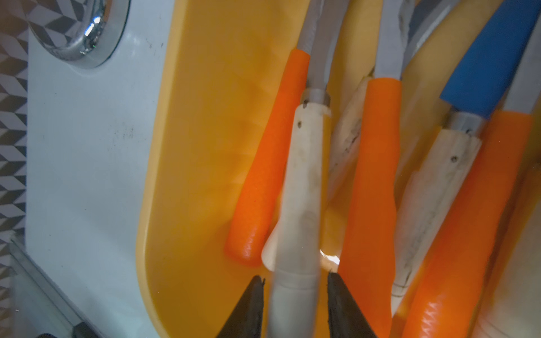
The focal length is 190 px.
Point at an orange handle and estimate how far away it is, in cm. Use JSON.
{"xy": [252, 216], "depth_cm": 14.0}
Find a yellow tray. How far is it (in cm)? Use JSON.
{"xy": [222, 46], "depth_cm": 9.5}
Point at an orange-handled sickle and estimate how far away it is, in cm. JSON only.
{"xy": [386, 93], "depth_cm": 8.9}
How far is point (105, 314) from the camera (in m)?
0.256
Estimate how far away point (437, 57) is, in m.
0.100
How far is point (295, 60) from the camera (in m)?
0.120
